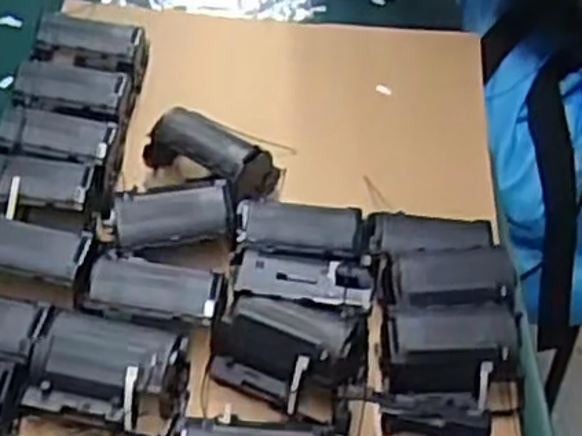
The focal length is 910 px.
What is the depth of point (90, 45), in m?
0.574
